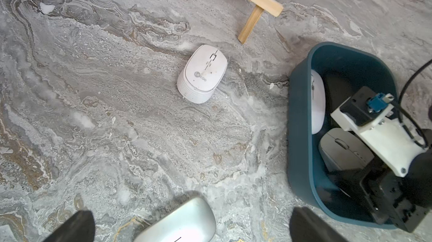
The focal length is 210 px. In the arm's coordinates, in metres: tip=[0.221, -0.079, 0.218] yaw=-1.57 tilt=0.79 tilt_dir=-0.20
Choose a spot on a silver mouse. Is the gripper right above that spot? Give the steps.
Silver mouse: at (173, 236)
Where the gripper would land: (164, 181)
Error right in the picture ≈ 0.013 m
Error up in the picture ≈ -0.058 m
Picture right, in the arm's axes = (cos(yaw), sin(yaw)) = (cos(-1.57), sin(-1.57)) = (0.001, -1.000)
Picture up, in the arm's axes = (-sin(yaw), cos(yaw)) = (1.000, 0.001)
Move = error right · picture right + error up · picture up = 0.013 · (0.001, -1.000) + (-0.058) · (1.000, 0.001) = (-0.058, -0.013) m
Target = tip + move = (0.221, -0.079) + (-0.058, -0.013) = (0.163, -0.092) m
Distance to move = √((-0.058)² + (-0.013)²) = 0.059 m
Lined up (within 0.02 m)? 0.059 ≥ 0.02, so no
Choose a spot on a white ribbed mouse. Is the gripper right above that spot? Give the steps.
White ribbed mouse: at (202, 73)
Where the gripper would land: (164, 181)
Error right in the picture ≈ 0.048 m
Error up in the picture ≈ 0.141 m
Picture right, in the arm's axes = (cos(yaw), sin(yaw)) = (cos(-1.57), sin(-1.57)) = (0.001, -1.000)
Picture up, in the arm's axes = (-sin(yaw), cos(yaw)) = (1.000, 0.001)
Move = error right · picture right + error up · picture up = 0.048 · (0.001, -1.000) + 0.141 · (1.000, 0.001) = (0.141, -0.048) m
Target = tip + move = (0.221, -0.079) + (0.141, -0.048) = (0.362, -0.127) m
Distance to move = √(0.141² + (-0.048)²) = 0.149 m
Lined up (within 0.02 m)? 0.149 ≥ 0.02, so no
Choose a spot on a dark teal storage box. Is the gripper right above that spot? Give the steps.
Dark teal storage box: at (299, 132)
Where the gripper would land: (164, 181)
Error right in the picture ≈ 0.189 m
Error up in the picture ≈ 0.062 m
Picture right, in the arm's axes = (cos(yaw), sin(yaw)) = (cos(-1.57), sin(-1.57)) = (0.001, -1.000)
Picture up, in the arm's axes = (-sin(yaw), cos(yaw)) = (1.000, 0.001)
Move = error right · picture right + error up · picture up = 0.189 · (0.001, -1.000) + 0.062 · (1.000, 0.001) = (0.062, -0.189) m
Target = tip + move = (0.221, -0.079) + (0.062, -0.189) = (0.283, -0.268) m
Distance to move = √(0.062² + (-0.189)²) = 0.199 m
Lined up (within 0.02 m)? 0.199 ≥ 0.02, so no
